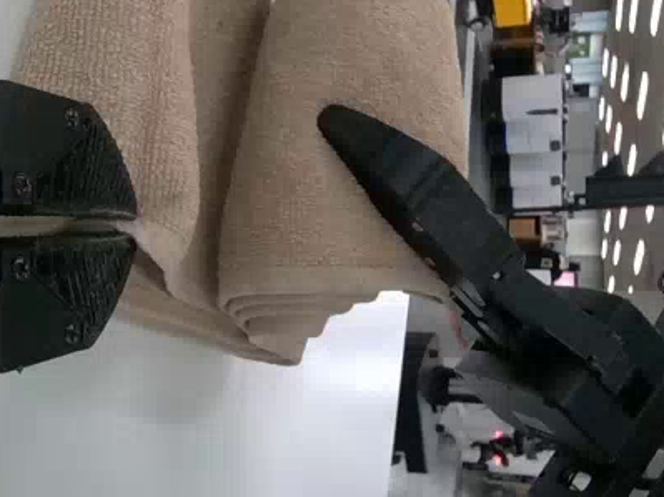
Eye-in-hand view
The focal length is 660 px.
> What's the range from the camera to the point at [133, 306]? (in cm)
Looks like 26.3 cm.
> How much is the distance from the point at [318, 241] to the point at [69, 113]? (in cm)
It comes to 10.2 cm.
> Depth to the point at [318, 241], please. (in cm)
24.0 cm or so.
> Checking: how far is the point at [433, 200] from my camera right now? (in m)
Somewhere near 0.233 m.
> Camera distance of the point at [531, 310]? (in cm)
Maybe 24.8 cm.
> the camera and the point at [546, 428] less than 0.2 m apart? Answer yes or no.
No
